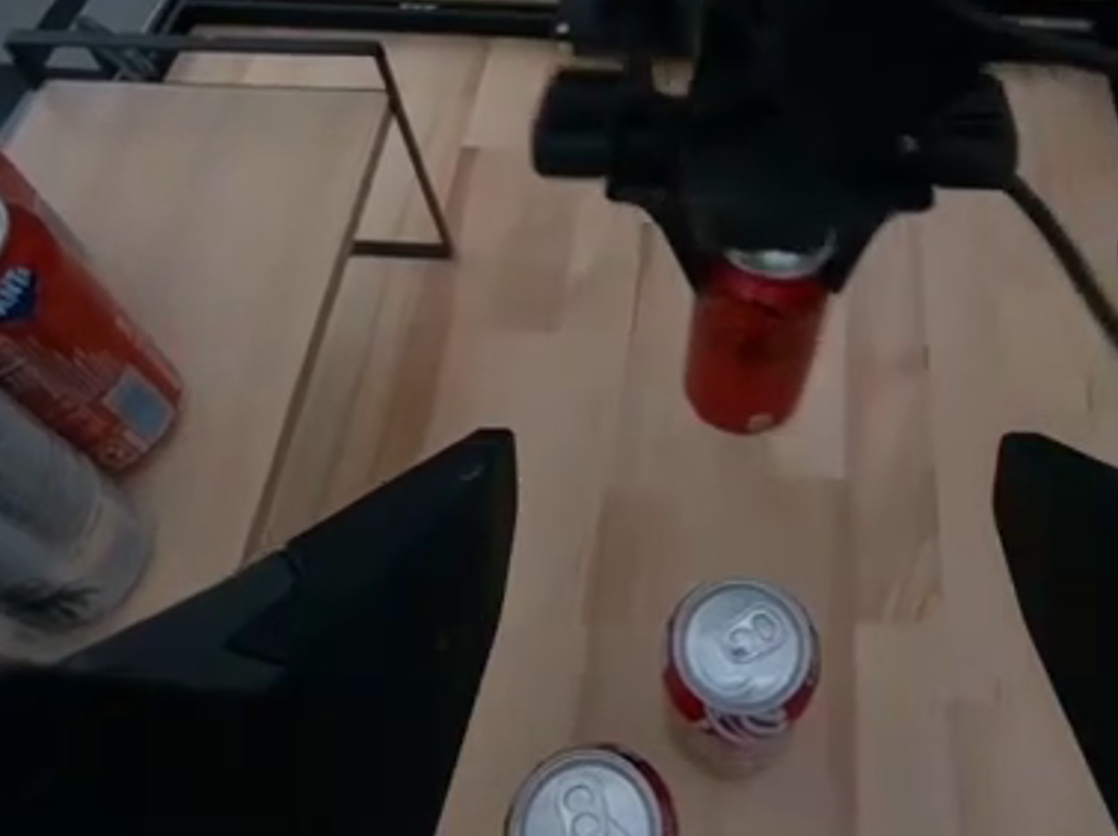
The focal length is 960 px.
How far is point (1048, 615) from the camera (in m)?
0.095
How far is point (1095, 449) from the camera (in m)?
0.553
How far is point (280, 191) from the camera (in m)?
0.477
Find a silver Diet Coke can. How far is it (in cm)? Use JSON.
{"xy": [594, 795], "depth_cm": 34.7}
